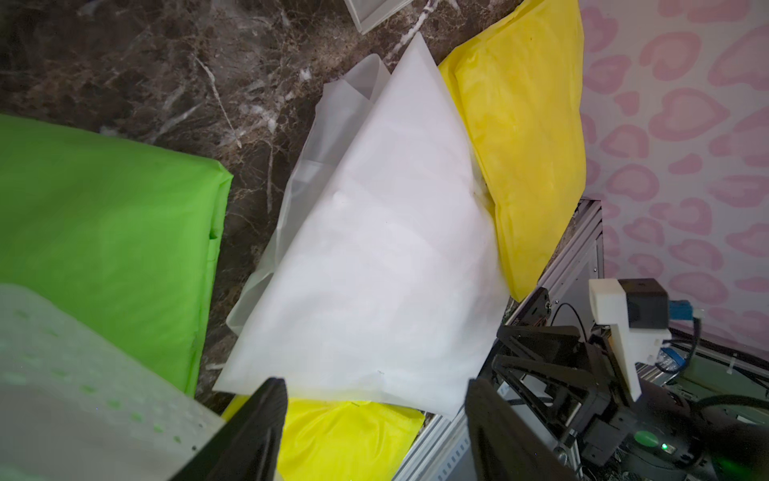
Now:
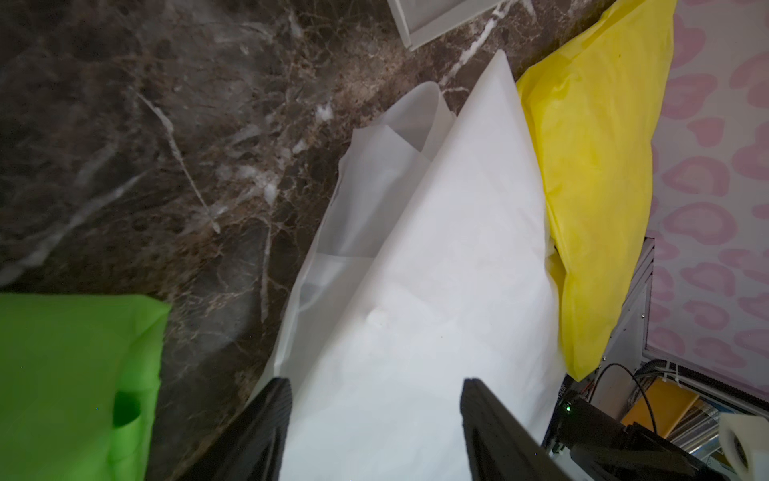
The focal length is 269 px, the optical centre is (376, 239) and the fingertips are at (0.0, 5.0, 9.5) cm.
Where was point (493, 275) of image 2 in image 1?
[424, 188]
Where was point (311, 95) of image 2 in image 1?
[296, 62]
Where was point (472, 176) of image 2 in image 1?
[404, 115]
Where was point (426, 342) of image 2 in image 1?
[375, 226]
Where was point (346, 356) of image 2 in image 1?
[321, 220]
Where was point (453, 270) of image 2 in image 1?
[392, 178]
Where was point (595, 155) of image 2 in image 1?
[512, 113]
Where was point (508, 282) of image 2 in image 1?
[438, 197]
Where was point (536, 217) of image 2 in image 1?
[459, 152]
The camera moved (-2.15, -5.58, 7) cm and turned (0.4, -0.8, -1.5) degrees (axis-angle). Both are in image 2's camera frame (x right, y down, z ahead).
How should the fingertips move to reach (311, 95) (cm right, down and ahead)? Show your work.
Same point in image 1: (296, 62)
Lens distortion: small, but non-square pixels can throw off triangulation
Estimated depth ≈ 11.9 cm
Right of the camera ≈ -2.9 cm
Down from the camera ≈ -6.0 cm
From the fingertips = (right, down, depth) - fingertips = (-2.9, -6.0, 11.9) - (0.0, 5.0, 9.5) = (-2.9, -11.0, 2.4) cm
Is that point where the fingertips would close? no
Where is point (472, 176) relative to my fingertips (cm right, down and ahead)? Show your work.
Same point in image 1: (404, 115)
Lens distortion: small
Without the rotation = (404, 115) rotated by (-0.4, 0.8, 1.5) degrees = (411, 118)
Disparity in x = 411 - 472 = -61 px
Pixels from centre = 411 - 376 = 35 px
Depth = (focal length * move right - pixels from centre * move ahead) / disparity = (269 * (-2.15) - 35 * 7) / (-61) = (-578.35 - 245) / (-61) = -823.35 / (-61) = 13.5 cm
Right of the camera ≈ 4.8 cm
Down from the camera ≈ -3.0 cm
From the fingertips = (right, down, depth) - fingertips = (4.8, -3.0, 13.5) - (0.0, 5.0, 9.5) = (4.8, -8.0, 4.0) cm
Is that point where the fingertips would close? no
